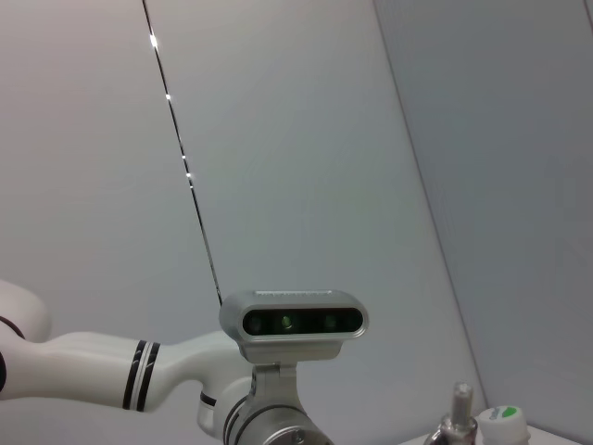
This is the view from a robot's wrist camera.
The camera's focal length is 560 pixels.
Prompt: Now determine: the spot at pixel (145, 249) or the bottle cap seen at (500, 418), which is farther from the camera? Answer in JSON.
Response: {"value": "spot at pixel (145, 249)"}

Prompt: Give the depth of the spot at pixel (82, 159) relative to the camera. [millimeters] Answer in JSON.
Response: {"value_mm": 805}

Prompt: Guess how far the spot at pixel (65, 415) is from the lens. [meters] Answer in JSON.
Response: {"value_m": 0.780}

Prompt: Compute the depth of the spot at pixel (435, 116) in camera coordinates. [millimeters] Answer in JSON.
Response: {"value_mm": 859}

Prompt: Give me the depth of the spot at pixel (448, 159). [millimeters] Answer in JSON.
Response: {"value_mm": 856}

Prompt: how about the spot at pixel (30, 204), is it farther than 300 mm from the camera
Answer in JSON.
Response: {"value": true}

